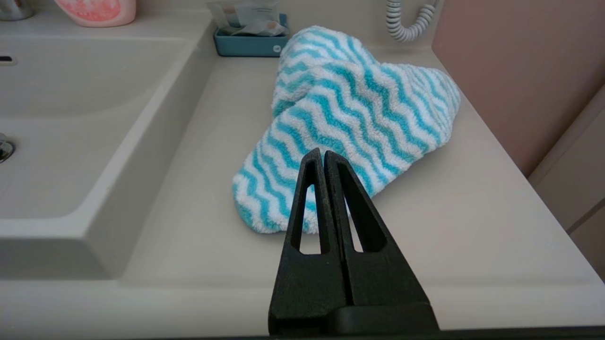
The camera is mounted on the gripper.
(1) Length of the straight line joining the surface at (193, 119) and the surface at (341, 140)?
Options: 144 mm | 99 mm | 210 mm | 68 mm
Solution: 210 mm
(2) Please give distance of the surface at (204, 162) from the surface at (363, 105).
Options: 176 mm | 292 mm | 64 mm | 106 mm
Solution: 176 mm
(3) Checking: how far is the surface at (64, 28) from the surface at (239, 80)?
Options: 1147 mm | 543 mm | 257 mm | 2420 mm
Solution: 257 mm
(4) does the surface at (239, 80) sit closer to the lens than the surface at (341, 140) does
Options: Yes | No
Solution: No
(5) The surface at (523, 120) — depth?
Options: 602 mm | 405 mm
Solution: 602 mm
